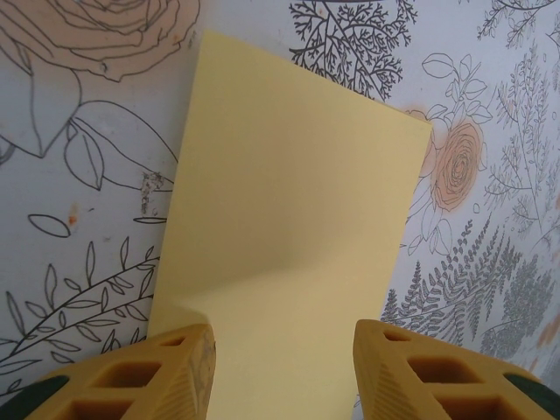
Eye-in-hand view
how much do we translate the arm in the plane normal to the approach direction to target the yellow paper near (298, 171)
In mm, please. Count right and down as positive.
(4, -40)
if the hand moves 38 mm straight ahead, does it still fall short of the yellow paper near (298, 171)
Write 1 for yes and 0 for no.
0
